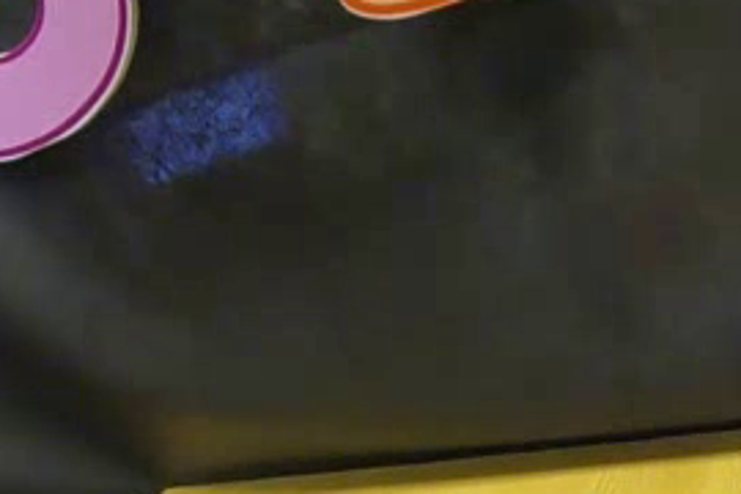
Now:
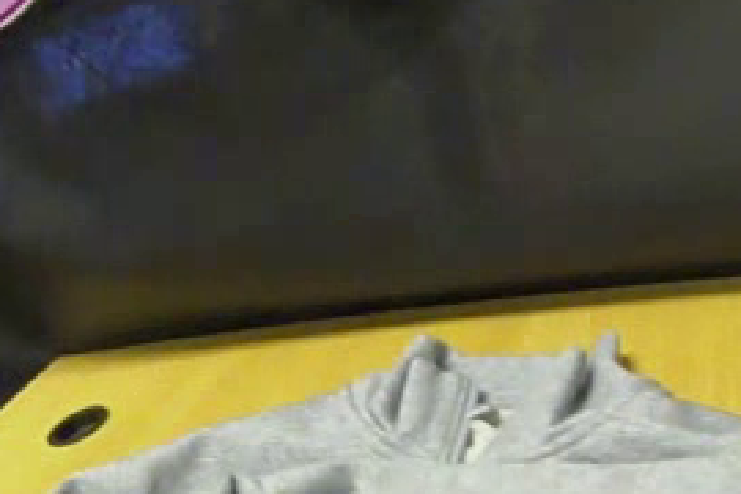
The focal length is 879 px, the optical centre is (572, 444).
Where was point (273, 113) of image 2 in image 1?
[400, 231]
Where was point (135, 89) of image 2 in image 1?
[235, 203]
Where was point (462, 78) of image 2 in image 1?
[624, 187]
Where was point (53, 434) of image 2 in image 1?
out of view
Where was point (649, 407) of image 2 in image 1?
out of view
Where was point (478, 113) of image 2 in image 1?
[646, 229]
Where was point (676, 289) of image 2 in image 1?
out of view
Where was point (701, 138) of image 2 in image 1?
out of view
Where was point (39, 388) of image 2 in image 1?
out of view
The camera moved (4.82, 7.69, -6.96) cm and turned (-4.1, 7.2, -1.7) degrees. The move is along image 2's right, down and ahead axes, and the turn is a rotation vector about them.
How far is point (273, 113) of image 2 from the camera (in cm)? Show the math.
Same point in image 1: (400, 231)
Lens distortion: too large to triangulate
Depth ~ 55.1 cm
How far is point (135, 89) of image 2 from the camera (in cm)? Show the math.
Same point in image 1: (235, 203)
Lens distortion: too large to triangulate
Depth ~ 52.9 cm
